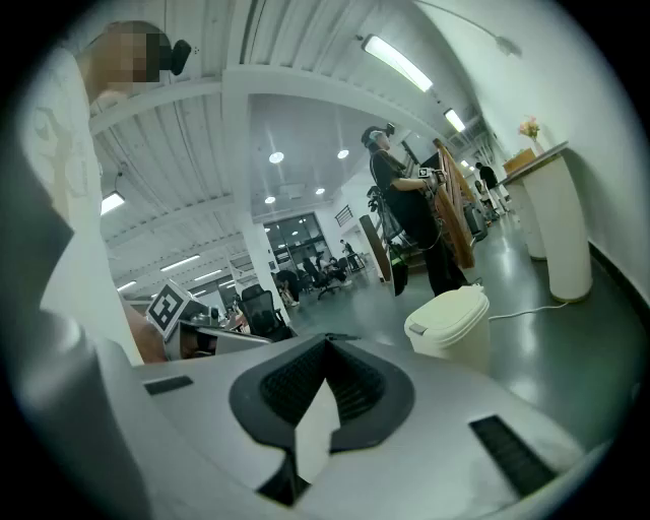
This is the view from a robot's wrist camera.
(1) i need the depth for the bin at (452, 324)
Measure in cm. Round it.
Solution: 35 centimeters
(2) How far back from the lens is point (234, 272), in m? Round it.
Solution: 2.84 meters
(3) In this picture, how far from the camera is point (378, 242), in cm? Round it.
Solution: 283 centimeters
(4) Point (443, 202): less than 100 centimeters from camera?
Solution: Nope
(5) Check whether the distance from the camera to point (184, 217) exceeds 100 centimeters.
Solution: Yep
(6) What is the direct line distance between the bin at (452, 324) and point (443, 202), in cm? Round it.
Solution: 184 centimeters
